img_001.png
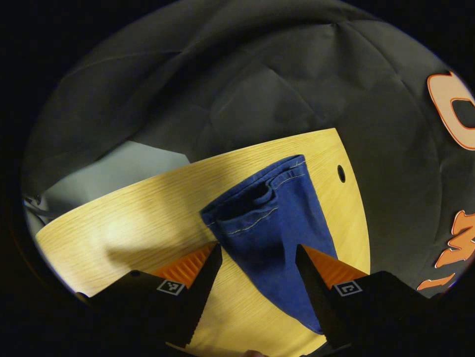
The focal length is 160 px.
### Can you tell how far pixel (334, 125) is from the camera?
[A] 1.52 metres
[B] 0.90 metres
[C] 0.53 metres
[C] 0.53 metres

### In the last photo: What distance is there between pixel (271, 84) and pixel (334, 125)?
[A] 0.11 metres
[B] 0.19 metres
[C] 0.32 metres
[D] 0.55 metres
[C] 0.32 metres

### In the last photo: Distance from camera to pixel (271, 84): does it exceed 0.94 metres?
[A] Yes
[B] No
[B] No

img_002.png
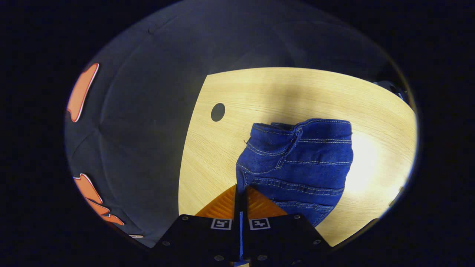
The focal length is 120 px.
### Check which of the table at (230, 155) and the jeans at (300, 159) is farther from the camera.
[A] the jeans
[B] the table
[B] the table

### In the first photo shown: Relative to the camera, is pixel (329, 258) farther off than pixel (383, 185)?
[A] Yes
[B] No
[B] No

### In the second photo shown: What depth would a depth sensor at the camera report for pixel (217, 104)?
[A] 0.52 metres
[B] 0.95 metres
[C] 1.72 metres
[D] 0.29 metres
[D] 0.29 metres

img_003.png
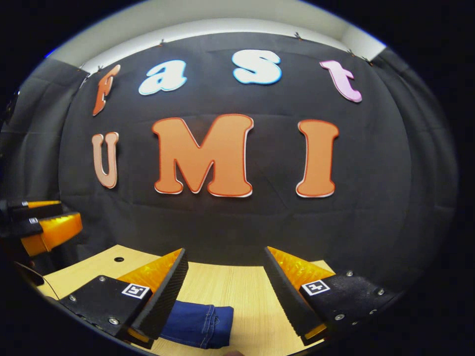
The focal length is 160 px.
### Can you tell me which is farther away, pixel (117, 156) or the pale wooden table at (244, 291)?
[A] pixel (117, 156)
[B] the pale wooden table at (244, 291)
[A] pixel (117, 156)

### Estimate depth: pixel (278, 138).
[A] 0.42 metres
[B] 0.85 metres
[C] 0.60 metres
[A] 0.42 metres

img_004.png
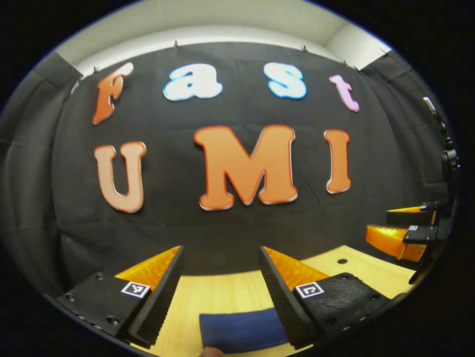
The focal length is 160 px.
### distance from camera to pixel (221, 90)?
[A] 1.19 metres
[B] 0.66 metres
[B] 0.66 metres

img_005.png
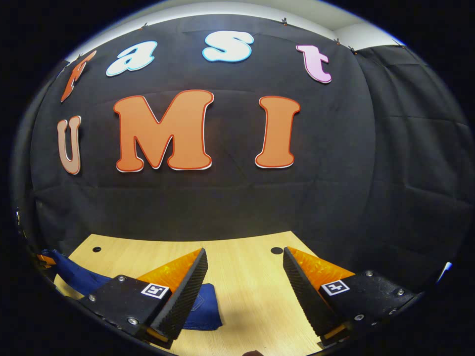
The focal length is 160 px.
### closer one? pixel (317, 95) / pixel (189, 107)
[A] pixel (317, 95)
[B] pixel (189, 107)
[B] pixel (189, 107)

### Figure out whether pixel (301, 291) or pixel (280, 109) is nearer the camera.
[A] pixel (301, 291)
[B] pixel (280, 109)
[A] pixel (301, 291)

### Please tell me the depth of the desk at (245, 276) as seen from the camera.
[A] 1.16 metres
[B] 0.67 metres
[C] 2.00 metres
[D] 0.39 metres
[D] 0.39 metres

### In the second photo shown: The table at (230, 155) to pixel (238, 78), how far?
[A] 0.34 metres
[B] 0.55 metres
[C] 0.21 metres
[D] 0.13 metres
[C] 0.21 metres

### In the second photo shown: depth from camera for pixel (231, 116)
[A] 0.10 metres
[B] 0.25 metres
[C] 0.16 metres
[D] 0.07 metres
[B] 0.25 metres

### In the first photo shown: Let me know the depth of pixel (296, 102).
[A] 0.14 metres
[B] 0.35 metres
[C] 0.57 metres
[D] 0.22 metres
[C] 0.57 metres

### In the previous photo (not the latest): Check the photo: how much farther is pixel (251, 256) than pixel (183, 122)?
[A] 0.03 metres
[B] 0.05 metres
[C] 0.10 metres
[C] 0.10 metres

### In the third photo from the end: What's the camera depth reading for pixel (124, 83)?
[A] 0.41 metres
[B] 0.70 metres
[A] 0.41 metres

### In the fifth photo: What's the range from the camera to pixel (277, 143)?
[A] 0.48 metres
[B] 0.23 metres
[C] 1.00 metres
[A] 0.48 metres

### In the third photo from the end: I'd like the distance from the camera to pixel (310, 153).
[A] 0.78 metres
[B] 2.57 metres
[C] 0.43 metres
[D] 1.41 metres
[C] 0.43 metres

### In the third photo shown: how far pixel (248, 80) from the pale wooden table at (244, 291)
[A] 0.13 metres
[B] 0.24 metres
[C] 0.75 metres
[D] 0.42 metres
[C] 0.75 metres

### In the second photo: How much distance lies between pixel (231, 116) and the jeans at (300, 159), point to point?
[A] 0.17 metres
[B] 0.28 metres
[A] 0.17 metres

